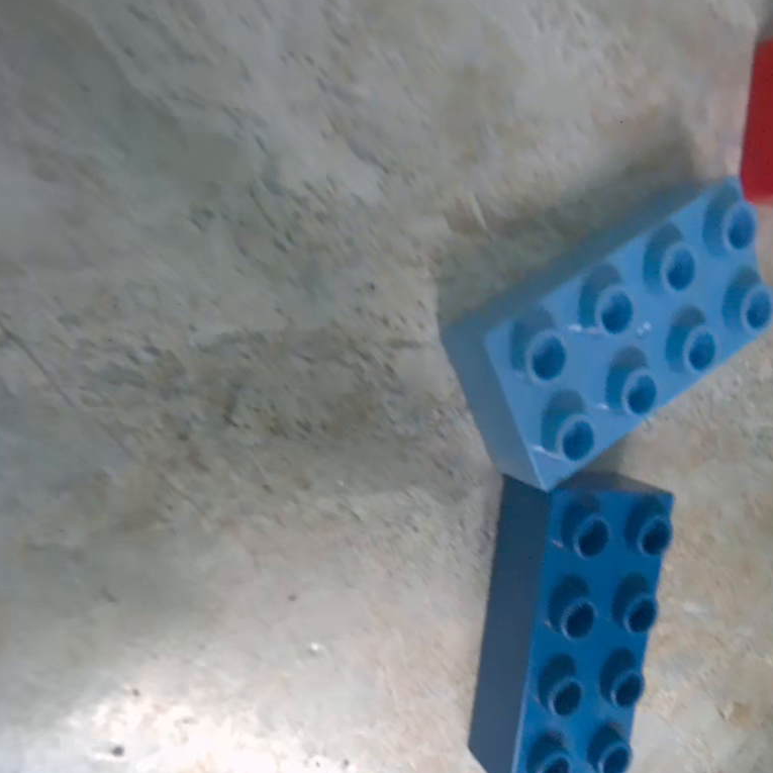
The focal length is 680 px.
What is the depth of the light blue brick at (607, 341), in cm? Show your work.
Actual size ≈ 6.7 cm
Edges: (476, 420), (755, 253)
Apparent size = sqrt((755 - 476)^2 + (420 - 253)^2) = 325 px
Distance from the camera = focal length * actual size / apparent size = 680 * 6.7 / 325 = 14.0 cm
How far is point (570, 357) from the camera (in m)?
0.121
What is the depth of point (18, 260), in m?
0.104
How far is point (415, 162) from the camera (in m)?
0.126
